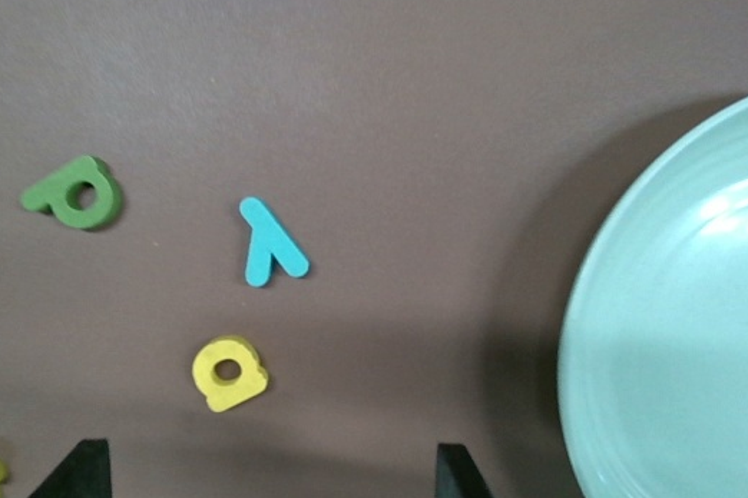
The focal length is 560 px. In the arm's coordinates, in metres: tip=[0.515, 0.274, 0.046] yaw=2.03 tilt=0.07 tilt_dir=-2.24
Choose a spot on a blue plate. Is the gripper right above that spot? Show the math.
Blue plate: pixel (665, 331)
Going straight down, the gripper lands at: (290, 401)
Error right in the image: about 0.141 m
Error up in the image: about 0.027 m
Image right, in the arm's axes = (cos(yaw), sin(yaw)) = (cos(2.03), sin(2.03)) = (-0.443, 0.896)
Image up, in the arm's axes = (-sin(yaw), cos(yaw)) = (-0.896, -0.443)
Move = error right * image right + error up * image up = 0.141 * (-0.443, 0.896) + 0.027 * (-0.896, -0.443) = (-0.087, 0.114) m
Target = tip + move = (0.515, 0.274) + (-0.087, 0.114) = (0.428, 0.388) m
Length of the move = sqrt((-0.087)^2 + 0.114^2) = 0.143 m
Lined up (within 0.02 m)? 0.143 >= 0.02, so no
